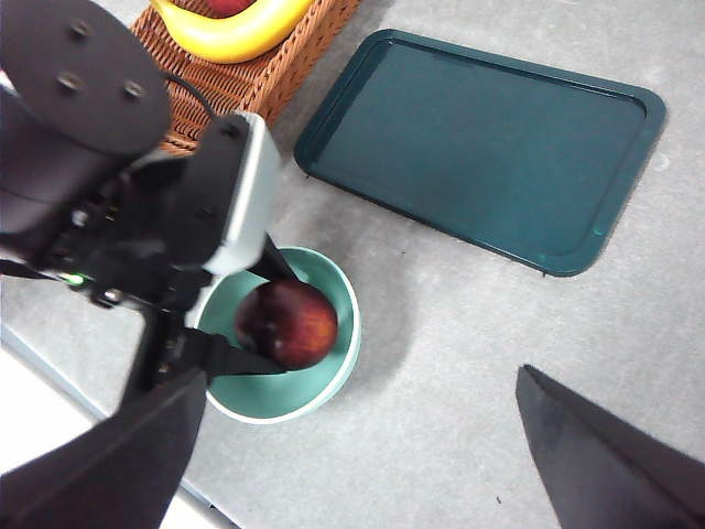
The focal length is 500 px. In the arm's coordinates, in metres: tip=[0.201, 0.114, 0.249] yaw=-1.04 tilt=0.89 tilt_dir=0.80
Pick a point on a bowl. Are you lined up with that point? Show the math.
Bowl: pixel (339, 357)
Going straight down, the gripper lands at: (472, 466)
Error right in the image ≈ -0.082 m
Error up in the image ≈ 0.070 m
Image right, in the arm's axes = (cos(yaw), sin(yaw)) = (cos(-1.04), sin(-1.04)) = (0.506, -0.862)
Image up, in the arm's axes = (-sin(yaw), cos(yaw)) = (0.862, 0.506)
Move = error right × image right + error up × image up = -0.082 × (0.506, -0.862) + 0.070 × (0.862, 0.506) = (0.019, 0.106) m
Goal = tip + move = (0.201, 0.114) + (0.019, 0.106) = (0.220, 0.220) m
Length of the move = √(0.019² + 0.106²) = 0.108 m
Lined up (within 0.02 m)? 0.108 ≥ 0.02, so no
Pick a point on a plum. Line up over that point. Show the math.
Plum: pixel (289, 322)
Going straight down, the gripper lands at: (472, 466)
Error right in the image ≈ -0.093 m
Error up in the image ≈ 0.077 m
Image right, in the arm's axes = (cos(yaw), sin(yaw)) = (cos(-1.04), sin(-1.04)) = (0.506, -0.862)
Image up, in the arm's axes = (-sin(yaw), cos(yaw)) = (0.862, 0.506)
Move = error right × image right + error up × image up = -0.093 × (0.506, -0.862) + 0.077 × (0.862, 0.506) = (0.019, 0.119) m
Goal = tip + move = (0.201, 0.114) + (0.019, 0.119) = (0.220, 0.233) m
Length of the move = √(0.019² + 0.119²) = 0.121 m
Lined up before moving (within 0.02 m)? 0.121 ≥ 0.02, so no
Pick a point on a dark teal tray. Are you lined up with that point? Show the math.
Dark teal tray: pixel (485, 144)
Going straight down, the gripper lands at: (472, 466)
Error right in the image ≈ 0.035 m
Error up in the image ≈ 0.238 m
Image right, in the arm's axes = (cos(yaw), sin(yaw)) = (cos(-1.04), sin(-1.04)) = (0.506, -0.862)
Image up, in the arm's axes = (-sin(yaw), cos(yaw)) = (0.862, 0.506)
Move = error right × image right + error up × image up = 0.035 × (0.506, -0.862) + 0.238 × (0.862, 0.506) = (0.223, 0.090) m
Goal = tip + move = (0.201, 0.114) + (0.223, 0.090) = (0.424, 0.204) m
Length of the move = √(0.223² + 0.090²) = 0.240 m
Lined up (within 0.02 m)? 0.240 ≥ 0.02, so no
